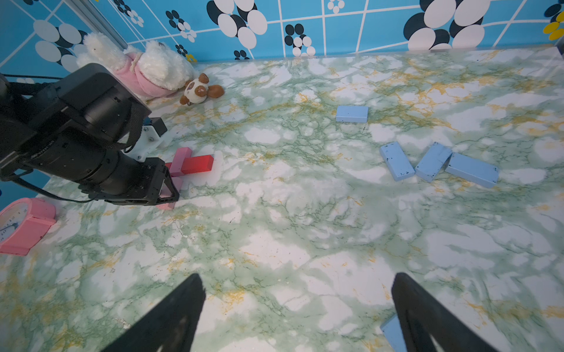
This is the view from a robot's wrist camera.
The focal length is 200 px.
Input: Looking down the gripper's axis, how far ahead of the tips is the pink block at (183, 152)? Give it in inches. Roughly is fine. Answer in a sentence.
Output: The approach-axis offset between the TCP and the pink block at (183, 152) is 13 inches.
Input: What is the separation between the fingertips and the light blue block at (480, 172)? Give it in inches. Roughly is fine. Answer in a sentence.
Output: The light blue block at (480, 172) is located 13 inches from the end effector's fingertips.
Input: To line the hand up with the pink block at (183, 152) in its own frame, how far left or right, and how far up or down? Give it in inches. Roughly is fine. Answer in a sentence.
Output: The alignment correction needed for the pink block at (183, 152) in the gripper frame is 10 inches to the left and 3 inches down.
